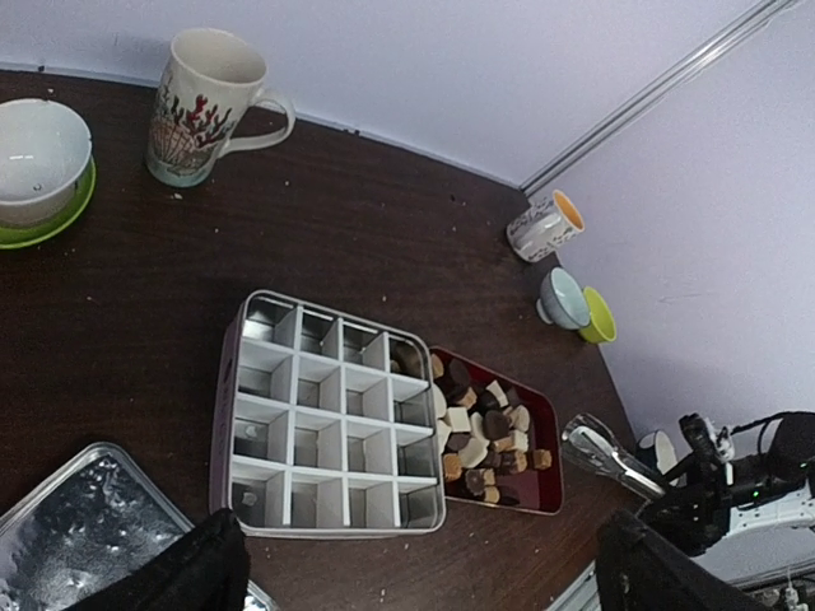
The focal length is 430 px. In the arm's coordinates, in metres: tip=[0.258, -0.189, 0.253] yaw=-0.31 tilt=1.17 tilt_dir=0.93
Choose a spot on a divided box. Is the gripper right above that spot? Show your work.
Divided box: at (326, 452)
Spot straight below the gripper: (211, 553)
Gap right in the picture ≈ 0.073 m
Gap up in the picture ≈ 0.096 m
Picture right, in the arm's axes = (cos(yaw), sin(yaw)) = (cos(-0.31), sin(-0.31)) = (0.952, -0.305)
Picture up, in the arm's axes = (-sin(yaw), cos(yaw)) = (0.305, 0.952)
Move = gap right × picture right + gap up × picture up = 0.073 × (0.952, -0.305) + 0.096 × (0.305, 0.952) = (0.099, 0.069) m
New position = tip + move = (0.258, -0.189) + (0.099, 0.069) = (0.357, -0.120) m
Length of the move = √(0.099² + 0.069²) = 0.121 m
Lined up (within 0.02 m)? 0.121 ≥ 0.02, so no
